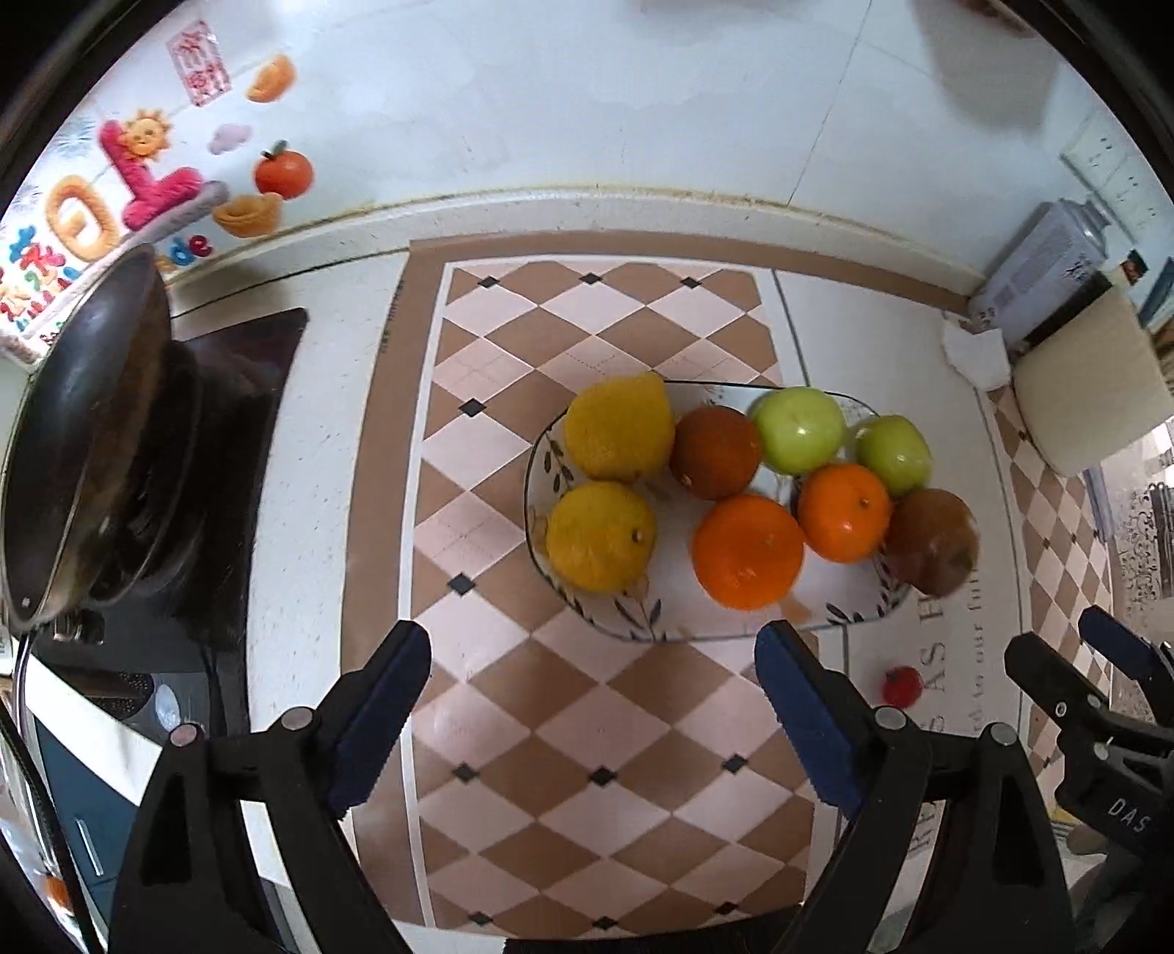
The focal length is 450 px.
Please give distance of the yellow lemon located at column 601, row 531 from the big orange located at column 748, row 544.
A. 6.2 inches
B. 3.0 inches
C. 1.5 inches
B
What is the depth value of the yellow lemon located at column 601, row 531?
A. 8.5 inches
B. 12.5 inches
A
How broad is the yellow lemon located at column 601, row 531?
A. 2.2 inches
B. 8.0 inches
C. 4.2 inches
A
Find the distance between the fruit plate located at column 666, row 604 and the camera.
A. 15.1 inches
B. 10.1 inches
B
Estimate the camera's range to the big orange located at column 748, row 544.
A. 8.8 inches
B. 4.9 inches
A
